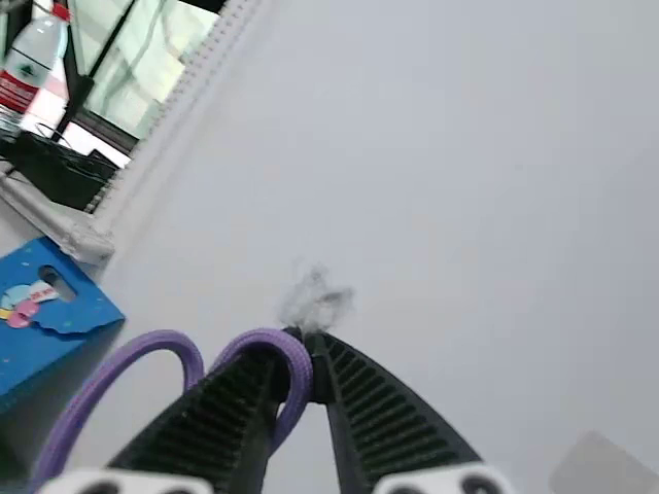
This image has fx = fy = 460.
Please verify whether the lens is less than 300 millimetres from the spot at pixel (396,305). Nope
Please verify whether the lens is less than 950 millimetres from the spot at pixel (93,242). Yep
Please verify whether the lens is less than 800 millimetres from the spot at pixel (298,187). Yep
Please verify whether the lens is less than 910 millimetres from the spot at pixel (80,376). Yep
